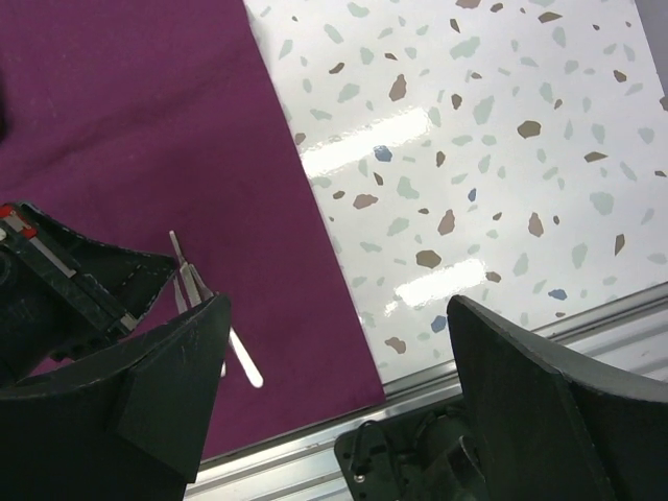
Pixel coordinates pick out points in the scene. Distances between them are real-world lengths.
> What's the spatial distance between the spot at pixel [313, 57] and the spot at pixel [540, 392]? Use a full sentence.
The actual distance between the spot at pixel [313, 57] and the spot at pixel [540, 392] is close to 330 mm.
> Tell me the distance from the viewpoint to the spot at pixel [72, 249]. Use a full sentence.
From the viewpoint of this photo, the spot at pixel [72, 249] is 254 mm away.
> What distance is the spot at pixel [540, 392] from the camera at? Use a full sentence.
Looking through the camera, the spot at pixel [540, 392] is about 80 mm away.
> The spot at pixel [283, 402] closer than 600 mm to the lens? Yes or no?
Yes.
